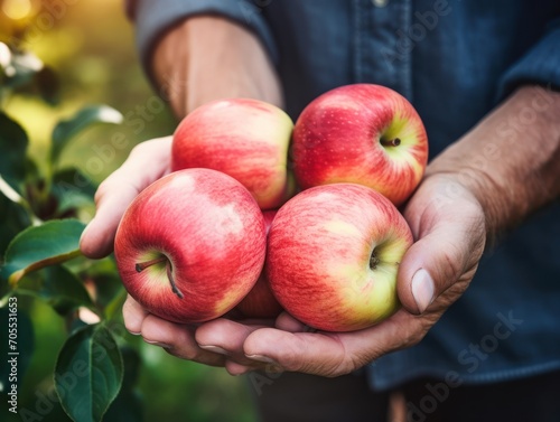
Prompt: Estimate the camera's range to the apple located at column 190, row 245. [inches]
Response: 17.8 inches

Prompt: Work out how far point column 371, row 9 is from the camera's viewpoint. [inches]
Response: 23.8 inches

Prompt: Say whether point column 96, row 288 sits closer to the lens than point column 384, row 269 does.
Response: no

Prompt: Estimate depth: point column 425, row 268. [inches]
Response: 17.7 inches

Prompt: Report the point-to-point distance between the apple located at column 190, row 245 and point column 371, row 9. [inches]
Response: 9.2 inches

